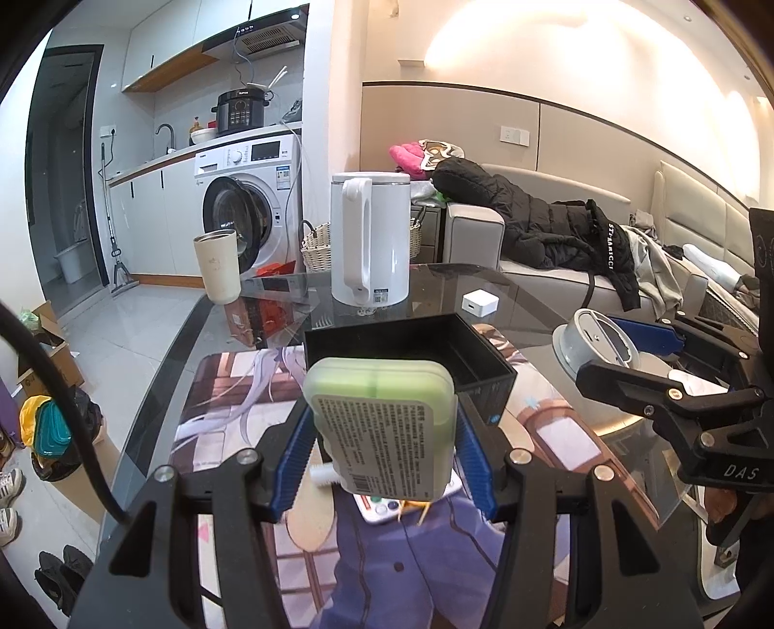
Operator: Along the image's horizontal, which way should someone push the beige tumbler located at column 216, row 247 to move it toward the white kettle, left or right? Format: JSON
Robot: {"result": "right"}
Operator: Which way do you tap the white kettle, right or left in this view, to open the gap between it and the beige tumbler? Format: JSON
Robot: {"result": "right"}
